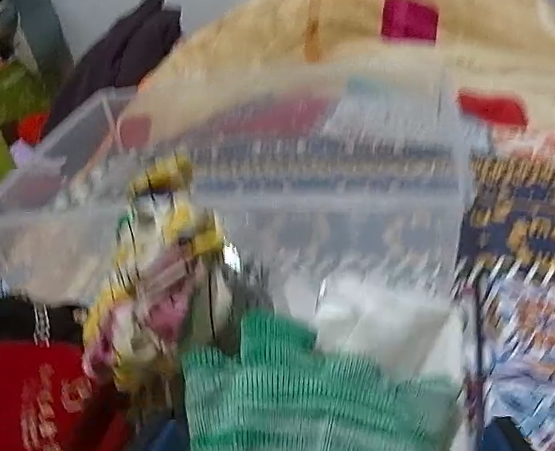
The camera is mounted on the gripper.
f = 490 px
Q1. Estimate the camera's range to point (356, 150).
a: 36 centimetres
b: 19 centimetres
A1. a

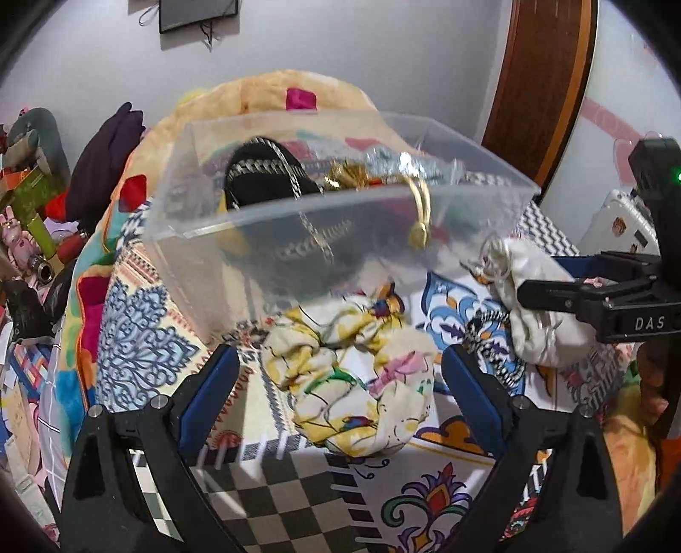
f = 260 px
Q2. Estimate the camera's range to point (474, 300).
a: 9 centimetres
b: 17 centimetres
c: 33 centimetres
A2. b

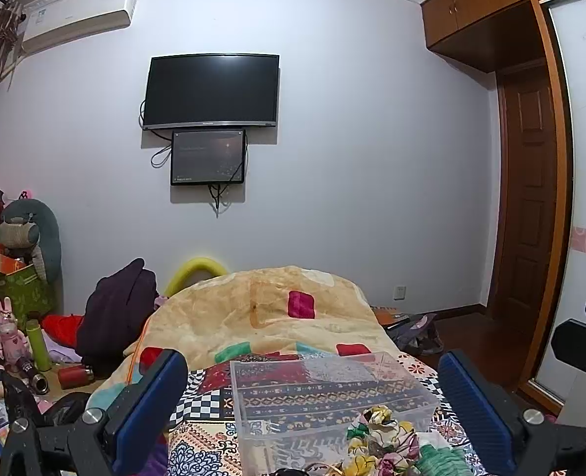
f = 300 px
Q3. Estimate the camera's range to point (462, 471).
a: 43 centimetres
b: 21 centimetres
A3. b

